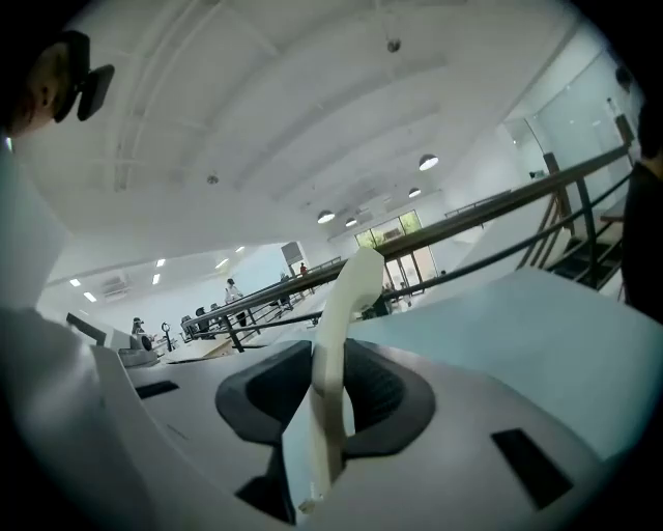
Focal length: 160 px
Does pixel [372, 185] sit beyond the 1000 centimeters mark from the camera?
[A] Yes [B] No
B
Which sits further from the lens, pixel [242, 159] or pixel [226, 146]?
[A] pixel [242, 159] [B] pixel [226, 146]
A
Let me know the depth of pixel [375, 132].
[A] 229 centimeters [B] 331 centimeters
B
From the camera, how far is pixel [334, 185]?
[A] 523 centimeters [B] 898 centimeters
A
Need depth of pixel [202, 241] from the camera.
[A] 294 centimeters [B] 1190 centimeters [C] 592 centimeters
A
How far from pixel [226, 179] is pixel [202, 241]?
[A] 300 centimeters [B] 84 centimeters [C] 159 centimeters
C
distance pixel [375, 132] and pixel [226, 146]
[A] 173 centimeters [B] 726 centimeters [C] 355 centimeters [D] 85 centimeters
C
